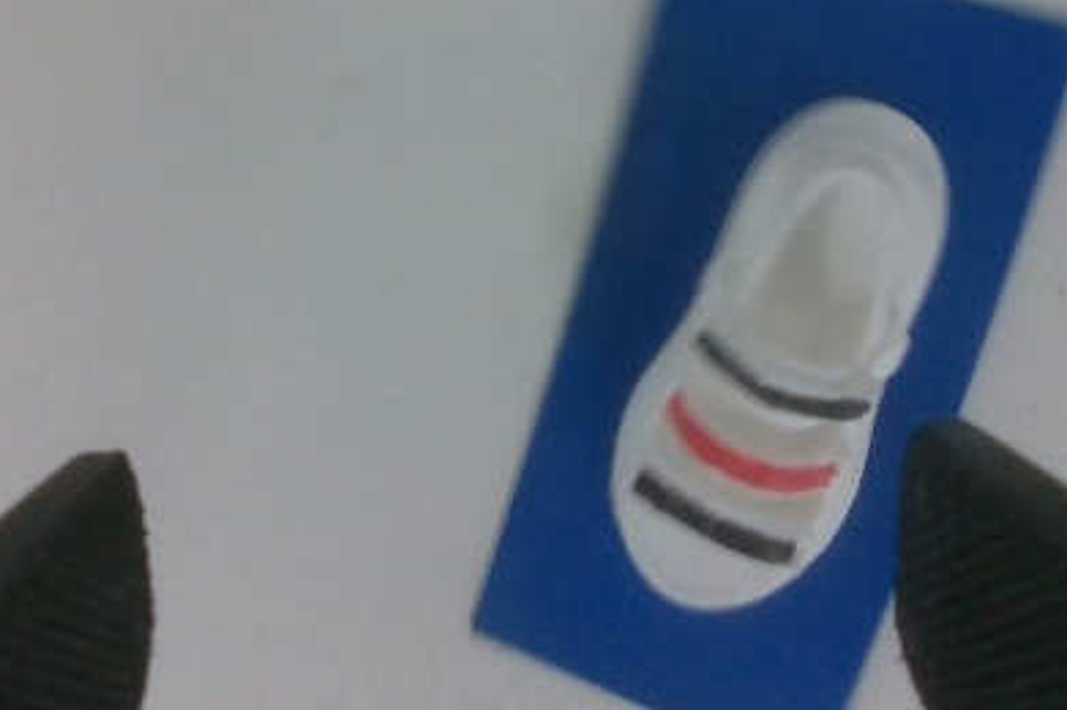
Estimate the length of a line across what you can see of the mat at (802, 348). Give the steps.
True size ~ 9.9 cm
Edge pixels: (579, 284), (961, 395)
Size in the image = sqrt((961 - 579)**2 + (395 - 284)**2) = 398 px
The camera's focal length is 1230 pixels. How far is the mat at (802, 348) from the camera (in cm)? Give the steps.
Distance from the camera = focal length * true size / size in the image = 1230 * 9.9 / 398 = 30.6 cm
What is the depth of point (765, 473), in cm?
30.0
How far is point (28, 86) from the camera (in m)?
0.381
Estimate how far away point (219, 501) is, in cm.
35.9
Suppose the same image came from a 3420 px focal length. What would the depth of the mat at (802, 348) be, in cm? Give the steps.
Distance from the camera = focal length * true size / size in the image = 3420 * 9.9 / 398 = 85.1 cm
